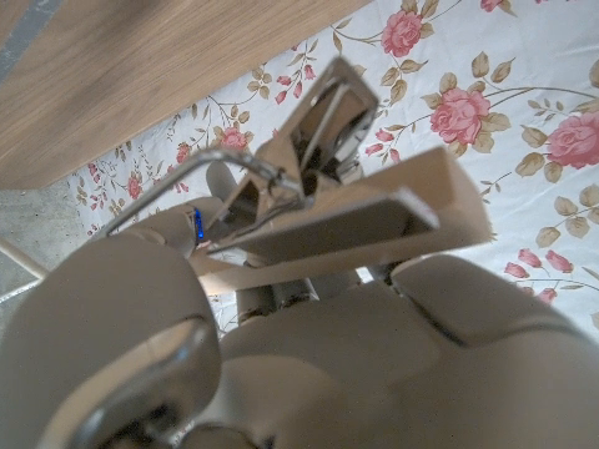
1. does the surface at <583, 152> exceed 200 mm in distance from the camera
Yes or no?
yes
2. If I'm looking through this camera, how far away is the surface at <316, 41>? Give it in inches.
Roughly 16.3 in.
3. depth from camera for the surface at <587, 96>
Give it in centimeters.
Around 32.0 cm.
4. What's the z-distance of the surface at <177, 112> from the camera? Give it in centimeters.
51.0 cm, roughly.
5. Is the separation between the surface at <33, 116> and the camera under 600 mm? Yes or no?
yes
